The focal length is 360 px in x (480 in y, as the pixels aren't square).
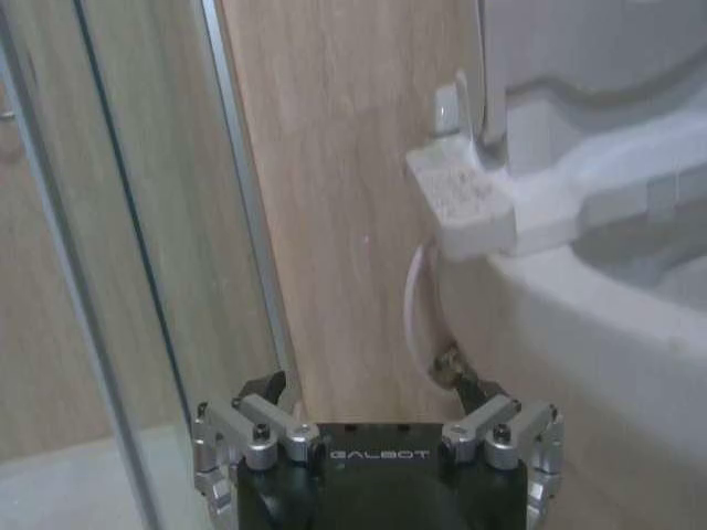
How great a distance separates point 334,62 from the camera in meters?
0.725

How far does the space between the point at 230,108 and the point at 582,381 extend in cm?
68.0

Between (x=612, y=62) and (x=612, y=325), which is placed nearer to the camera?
(x=612, y=325)

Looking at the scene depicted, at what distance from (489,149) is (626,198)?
0.156 m

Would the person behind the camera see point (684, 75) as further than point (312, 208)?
No

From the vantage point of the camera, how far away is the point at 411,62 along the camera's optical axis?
2.374 ft

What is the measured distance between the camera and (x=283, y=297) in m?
0.779

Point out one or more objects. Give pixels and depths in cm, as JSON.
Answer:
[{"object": "panel", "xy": [465, 200], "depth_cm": 38.1}]

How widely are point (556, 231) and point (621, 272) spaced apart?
10.6 cm

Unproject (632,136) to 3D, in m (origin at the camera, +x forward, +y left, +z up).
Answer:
(0.429, -0.335, 0.124)

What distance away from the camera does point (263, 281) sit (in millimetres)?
744

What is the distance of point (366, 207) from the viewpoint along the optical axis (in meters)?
0.758

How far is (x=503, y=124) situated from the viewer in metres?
0.425

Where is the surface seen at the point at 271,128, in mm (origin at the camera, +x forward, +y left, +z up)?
(746, 177, 224)

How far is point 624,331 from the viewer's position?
27.9 centimetres

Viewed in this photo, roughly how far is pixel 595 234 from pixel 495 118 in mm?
151

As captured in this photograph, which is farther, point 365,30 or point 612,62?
point 365,30

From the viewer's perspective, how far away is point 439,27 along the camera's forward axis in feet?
2.332
